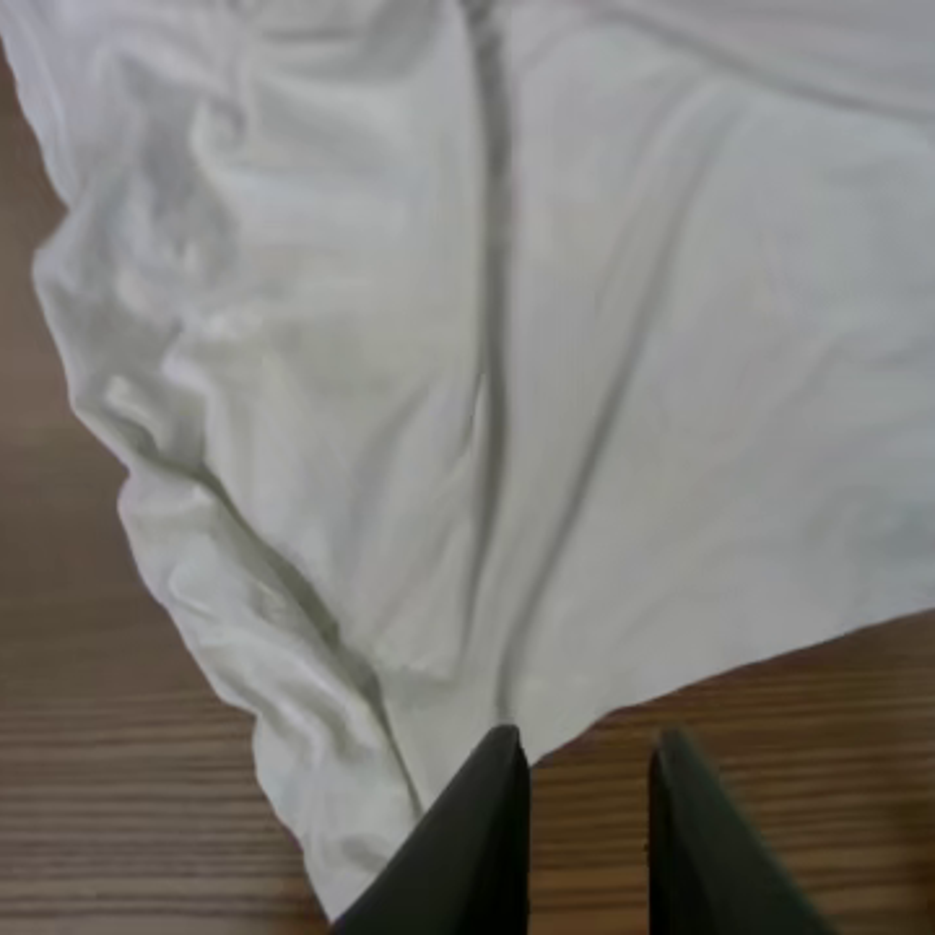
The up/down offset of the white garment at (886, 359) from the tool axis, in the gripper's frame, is 6 cm down.
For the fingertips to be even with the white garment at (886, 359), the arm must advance 32 cm.
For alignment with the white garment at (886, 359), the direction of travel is right.
